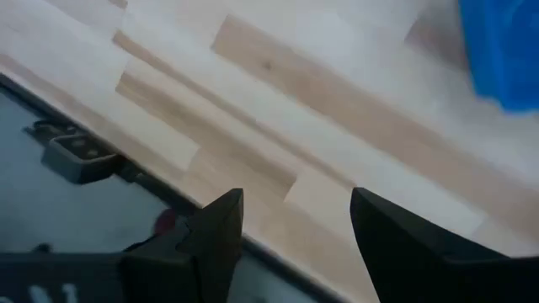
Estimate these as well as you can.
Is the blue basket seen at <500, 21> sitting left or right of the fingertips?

It's right for the blue basket seen at <500, 21>.

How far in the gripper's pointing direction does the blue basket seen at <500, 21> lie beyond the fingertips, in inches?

Roughly 5.8 inches ahead of the tips.

